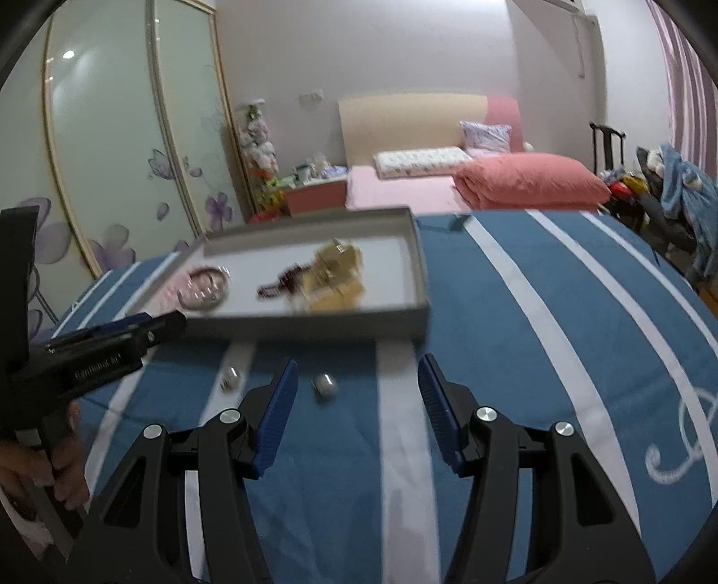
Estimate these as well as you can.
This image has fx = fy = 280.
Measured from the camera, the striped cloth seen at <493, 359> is 0.18 m away.
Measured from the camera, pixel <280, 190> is 1.94 m away.
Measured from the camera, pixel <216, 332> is 0.22 m away.
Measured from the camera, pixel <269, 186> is 1.96 m away.
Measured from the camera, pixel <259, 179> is 2.00 m away.
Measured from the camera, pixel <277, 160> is 2.03 m away.
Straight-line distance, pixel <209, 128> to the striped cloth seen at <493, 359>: 2.14 m.
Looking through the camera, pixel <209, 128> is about 1.51 m away.
